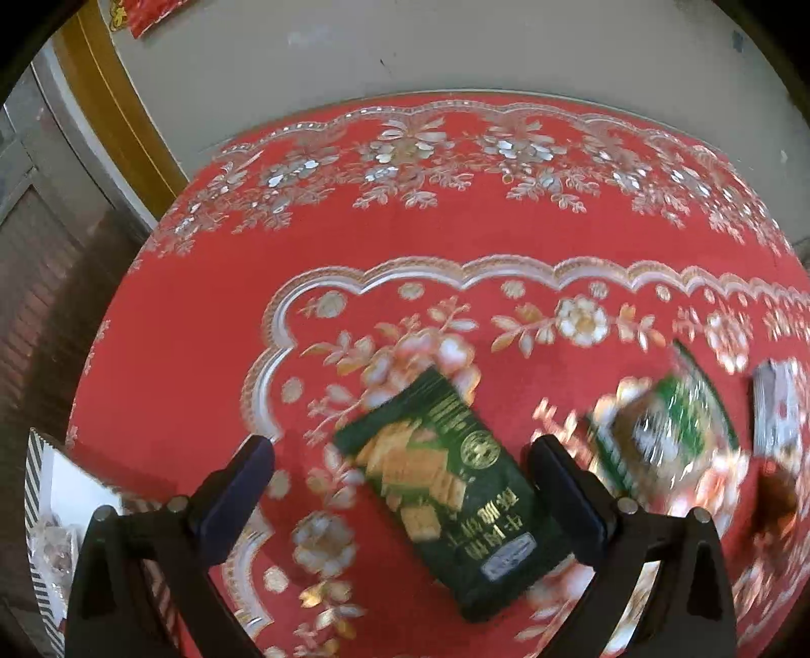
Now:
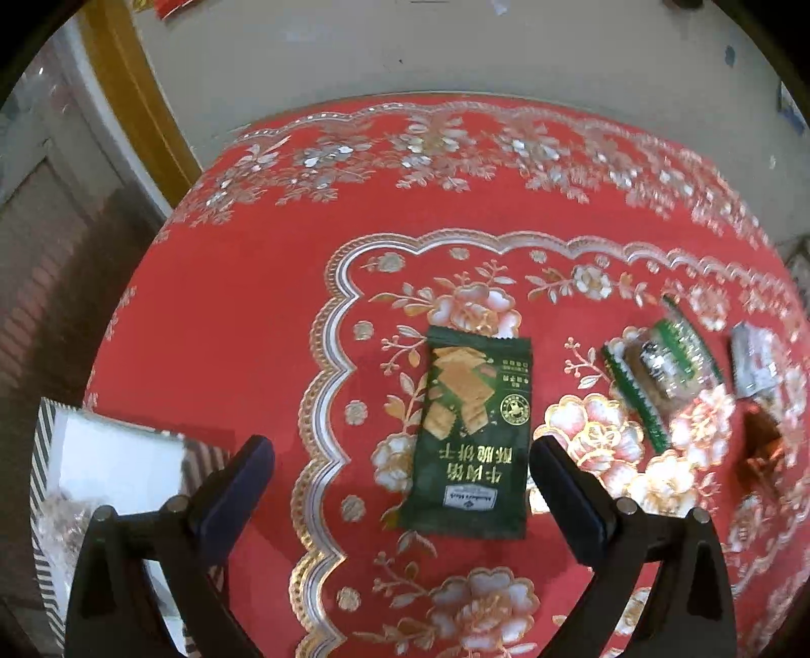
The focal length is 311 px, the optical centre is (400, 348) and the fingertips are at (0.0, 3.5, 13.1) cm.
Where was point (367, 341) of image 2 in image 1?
[295, 404]
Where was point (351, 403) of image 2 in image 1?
[275, 473]
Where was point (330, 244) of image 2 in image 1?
[273, 282]
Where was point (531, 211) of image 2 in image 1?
[510, 228]
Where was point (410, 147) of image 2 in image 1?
[378, 157]
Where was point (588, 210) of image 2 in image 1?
[583, 222]
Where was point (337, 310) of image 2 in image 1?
[270, 364]
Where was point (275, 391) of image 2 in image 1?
[209, 450]
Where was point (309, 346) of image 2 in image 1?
[240, 405]
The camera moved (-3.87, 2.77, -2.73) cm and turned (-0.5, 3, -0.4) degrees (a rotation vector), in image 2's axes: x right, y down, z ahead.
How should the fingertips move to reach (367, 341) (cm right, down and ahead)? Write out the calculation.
Match in image 1: (295, 404)
Lens distortion: small
Corrected for the turn = (295, 404) rotated by (0.5, -3, 0.4) degrees = (276, 401)
Parallax in x = 276 - 367 = -91 px
Pixels from centre = 276 - 400 = -124 px
Depth = (focal length * move right - pixels from centre * move ahead) / parallax = (311 * (-3.87) - (-124) * (-2.73)) / (-91) = (-1203.57 - 338.52) / (-91) = -1542.09 / (-91) = 16.9 cm
Right of the camera = (x - centre x) * depth / focal length = (367 - 400) * 16.9 / 311 = -1.8 cm
Down from the camera = (y - centre y) * depth / focal length = (341 - 348) * 16.9 / 311 = -0.4 cm
Offset = (right, down, depth) - fingertips = (-1.8, -0.4, 16.9) - (0.0, 3.5, 13.1) = (-1.8, -3.9, 3.8) cm
Between the fingers? no
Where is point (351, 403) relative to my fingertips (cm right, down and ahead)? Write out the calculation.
Match in image 1: (275, 473)
Lens distortion: too large to triangulate
Estimated depth: about 14.6 cm
Right of the camera = (x - centre x) * depth / focal length = (351 - 400) * 14.6 / 311 = -2.3 cm
Down from the camera = (y - centre y) * depth / focal length = (403 - 348) * 14.6 / 311 = 2.6 cm
Offset = (right, down, depth) - fingertips = (-2.3, 2.6, 14.6) - (0.0, 3.5, 13.1) = (-2.3, -0.9, 1.5) cm
Between the fingers? no
